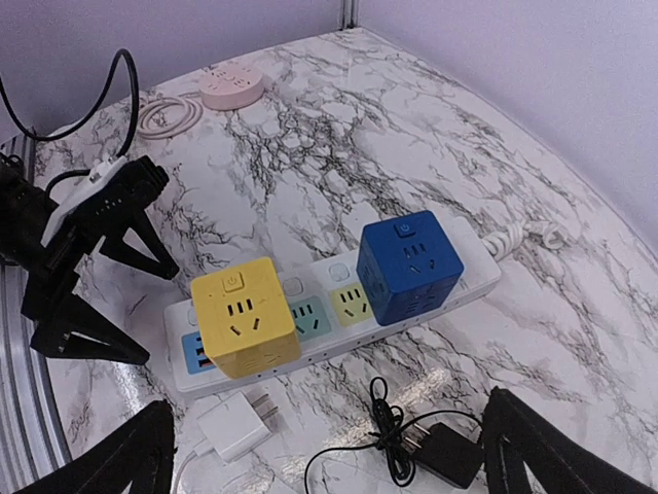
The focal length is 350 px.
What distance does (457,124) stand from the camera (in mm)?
481

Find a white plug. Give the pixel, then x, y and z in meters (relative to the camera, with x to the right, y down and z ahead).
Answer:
[234, 424], at (-0.062, 0.130, 0.231)

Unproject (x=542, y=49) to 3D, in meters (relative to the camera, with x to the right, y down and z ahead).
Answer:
(0.335, -0.294, 0.409)

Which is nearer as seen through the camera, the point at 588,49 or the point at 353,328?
the point at 353,328

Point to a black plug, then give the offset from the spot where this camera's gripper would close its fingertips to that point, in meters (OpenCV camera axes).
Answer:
[447,455], offset (0.092, 0.103, 0.125)

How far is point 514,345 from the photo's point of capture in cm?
29.2

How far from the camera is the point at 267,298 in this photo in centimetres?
22.2

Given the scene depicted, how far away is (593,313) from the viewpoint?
12.10 inches

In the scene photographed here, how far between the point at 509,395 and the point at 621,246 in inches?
17.72

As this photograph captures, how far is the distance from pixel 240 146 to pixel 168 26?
13.97 inches

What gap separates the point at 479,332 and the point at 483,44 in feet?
1.583

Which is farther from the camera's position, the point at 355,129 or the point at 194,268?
the point at 355,129

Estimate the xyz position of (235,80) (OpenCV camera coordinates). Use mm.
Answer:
(-128, -246, 486)

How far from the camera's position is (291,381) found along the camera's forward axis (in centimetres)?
27.8

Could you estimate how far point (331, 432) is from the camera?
0.832 feet

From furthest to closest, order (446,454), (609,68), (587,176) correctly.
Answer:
(587,176), (609,68), (446,454)

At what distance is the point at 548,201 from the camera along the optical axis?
0.398 metres

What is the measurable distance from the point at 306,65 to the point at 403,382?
1.735ft

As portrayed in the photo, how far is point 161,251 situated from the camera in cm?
28.5
